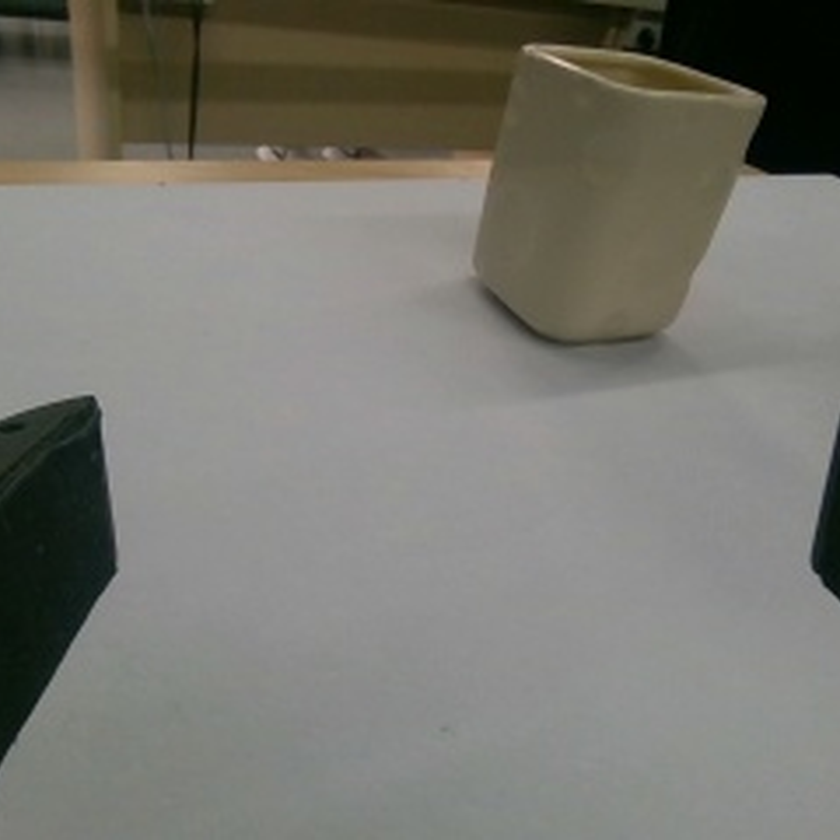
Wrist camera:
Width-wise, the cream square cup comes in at 98 mm.
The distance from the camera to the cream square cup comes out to 277 mm.
